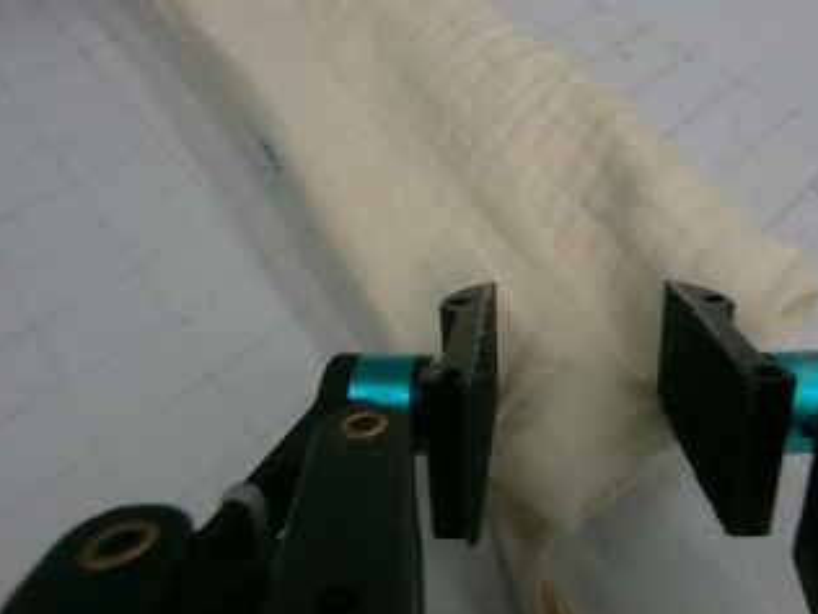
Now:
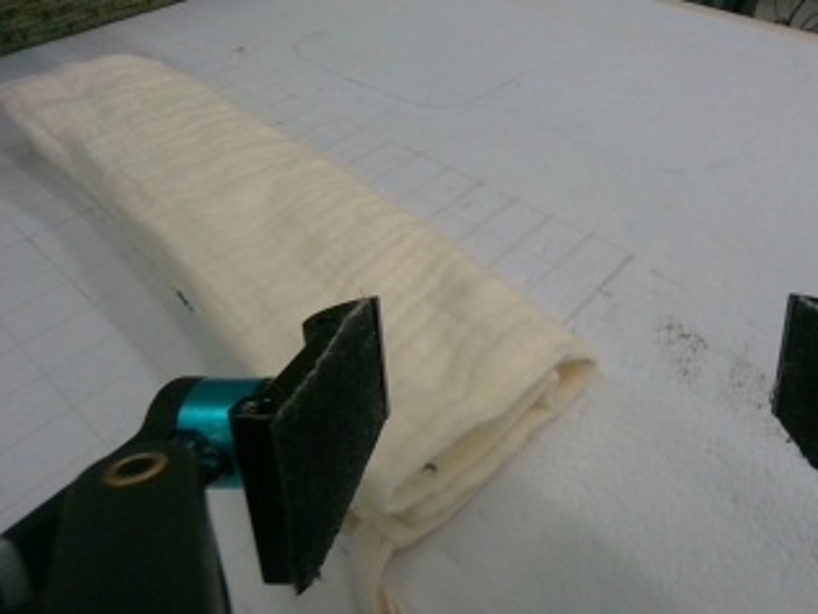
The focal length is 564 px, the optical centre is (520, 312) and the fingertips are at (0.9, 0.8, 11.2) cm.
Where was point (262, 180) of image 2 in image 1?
[366, 10]
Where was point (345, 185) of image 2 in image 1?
[469, 11]
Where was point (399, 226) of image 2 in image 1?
[542, 76]
